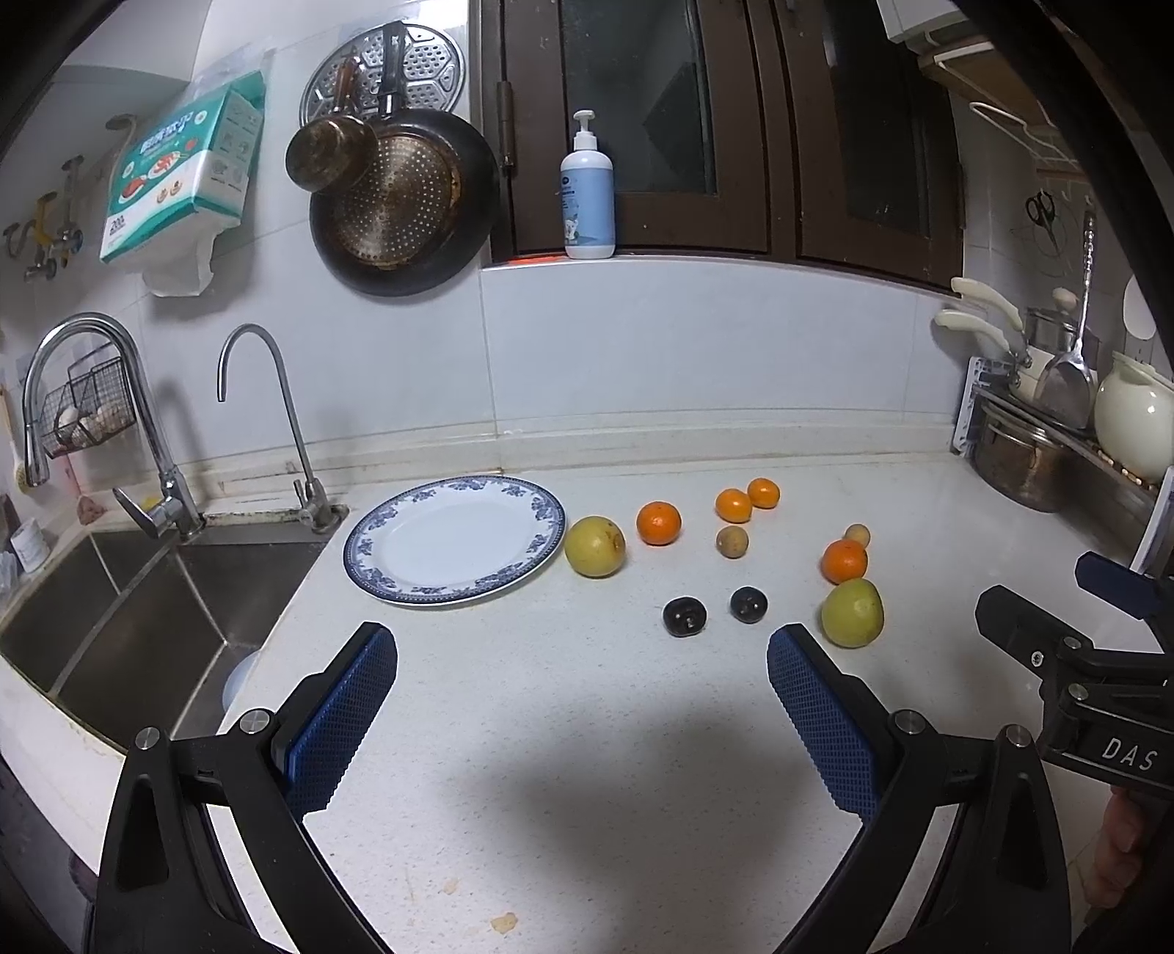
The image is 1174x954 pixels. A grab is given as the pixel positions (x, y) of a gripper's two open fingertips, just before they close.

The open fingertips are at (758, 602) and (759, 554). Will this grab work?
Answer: No

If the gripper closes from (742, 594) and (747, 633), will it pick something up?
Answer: Yes

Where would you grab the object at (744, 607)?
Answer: [[708, 608], [782, 611]]

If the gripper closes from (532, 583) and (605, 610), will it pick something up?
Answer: No

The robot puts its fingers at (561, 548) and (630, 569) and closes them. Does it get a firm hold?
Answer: Yes

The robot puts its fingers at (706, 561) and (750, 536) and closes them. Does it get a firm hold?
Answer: Yes

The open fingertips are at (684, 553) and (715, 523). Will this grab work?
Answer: No

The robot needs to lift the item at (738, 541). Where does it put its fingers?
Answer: [[725, 570], [754, 537]]

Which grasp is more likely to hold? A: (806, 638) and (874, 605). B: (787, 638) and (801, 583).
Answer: A

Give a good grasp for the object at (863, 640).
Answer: [[806, 608], [891, 644]]

